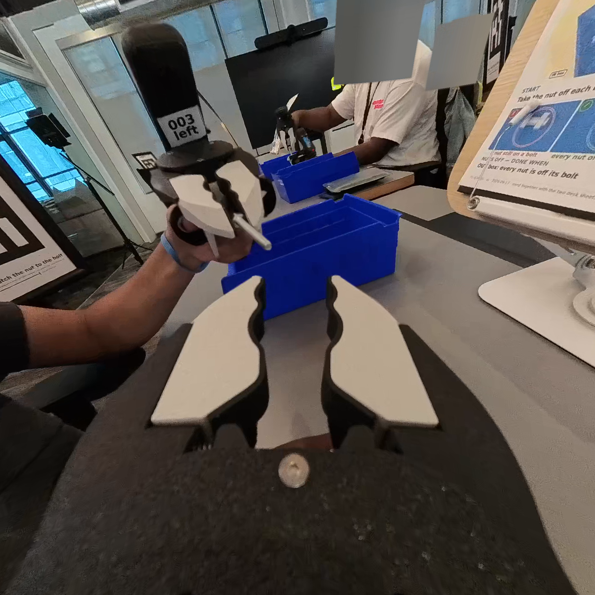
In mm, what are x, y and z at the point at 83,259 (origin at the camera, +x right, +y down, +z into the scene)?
(-527, -94, 616)

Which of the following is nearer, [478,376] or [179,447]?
[179,447]

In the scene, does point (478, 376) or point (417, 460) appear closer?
point (417, 460)

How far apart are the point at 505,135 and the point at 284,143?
49.97 inches

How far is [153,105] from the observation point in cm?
21.2

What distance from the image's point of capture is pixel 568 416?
0.200 m

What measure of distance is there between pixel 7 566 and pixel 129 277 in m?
3.722

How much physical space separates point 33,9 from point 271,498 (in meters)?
5.637

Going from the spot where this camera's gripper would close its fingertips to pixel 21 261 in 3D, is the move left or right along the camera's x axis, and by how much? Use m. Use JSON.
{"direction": "left", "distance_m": 0.573}

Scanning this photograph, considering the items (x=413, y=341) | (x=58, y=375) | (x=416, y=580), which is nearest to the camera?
(x=416, y=580)

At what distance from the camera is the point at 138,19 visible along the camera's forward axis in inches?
133.21

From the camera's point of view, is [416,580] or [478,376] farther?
[478,376]

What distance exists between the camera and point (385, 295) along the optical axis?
39.0cm

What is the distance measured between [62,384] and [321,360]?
1.560ft

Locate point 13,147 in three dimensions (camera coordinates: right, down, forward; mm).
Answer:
(-4046, -2137, 3553)

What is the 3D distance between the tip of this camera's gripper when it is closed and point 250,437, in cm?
19.5

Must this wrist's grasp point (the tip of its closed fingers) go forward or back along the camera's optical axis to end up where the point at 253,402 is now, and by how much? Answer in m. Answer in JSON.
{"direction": "back", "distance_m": 0.073}

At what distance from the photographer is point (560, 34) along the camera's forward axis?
8.52 inches

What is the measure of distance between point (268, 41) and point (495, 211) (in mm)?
4015

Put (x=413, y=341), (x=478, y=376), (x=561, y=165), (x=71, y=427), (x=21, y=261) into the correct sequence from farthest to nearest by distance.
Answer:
1. (x=21, y=261)
2. (x=71, y=427)
3. (x=478, y=376)
4. (x=561, y=165)
5. (x=413, y=341)

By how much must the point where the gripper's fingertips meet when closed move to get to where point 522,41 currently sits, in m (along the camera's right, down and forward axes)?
(0.223, -0.244, 0.104)

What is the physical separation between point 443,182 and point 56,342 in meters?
1.468

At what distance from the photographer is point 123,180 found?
169.98 inches

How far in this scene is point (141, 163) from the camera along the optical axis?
244.3 centimetres

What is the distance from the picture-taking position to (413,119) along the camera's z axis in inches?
41.64

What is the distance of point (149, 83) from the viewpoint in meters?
0.198

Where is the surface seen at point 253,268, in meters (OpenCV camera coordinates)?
(-0.063, -0.041, 0.353)
